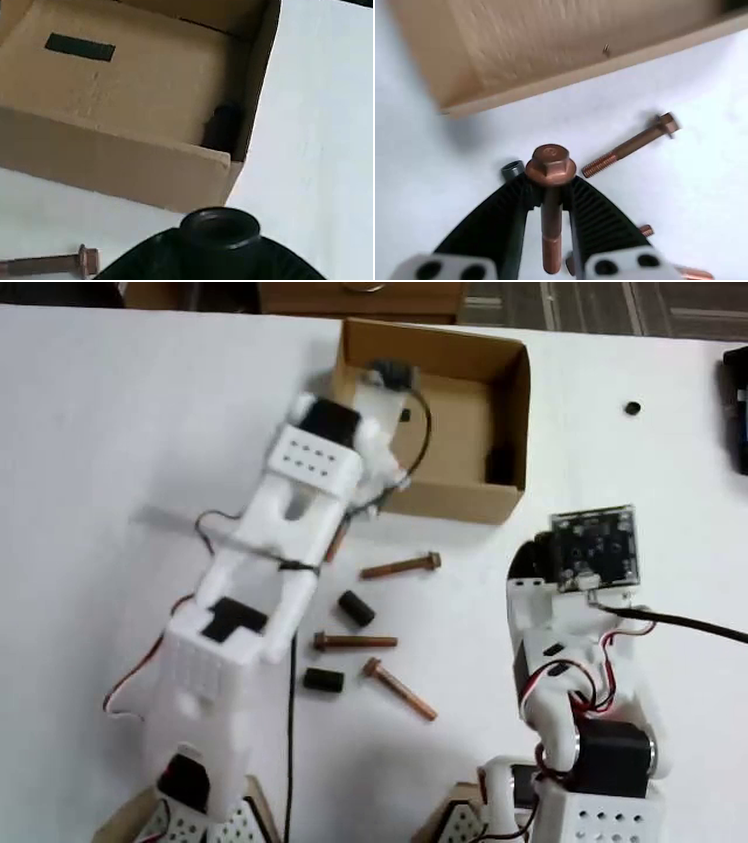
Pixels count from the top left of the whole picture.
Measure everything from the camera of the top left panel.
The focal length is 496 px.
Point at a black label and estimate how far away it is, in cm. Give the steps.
Location: (80, 48)
Edge pixels: (47, 41), (113, 54)
Size in pixels = √((113 - 47)² + (54 - 41)²) = 67 px
Actual size ≈ 5.0 cm
Distance = focal length × actual size / size in pixels = 496 × 5.0 / 67 = 37.0 cm
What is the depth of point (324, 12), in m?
0.47
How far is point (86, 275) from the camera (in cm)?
27.5
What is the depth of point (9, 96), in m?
0.34
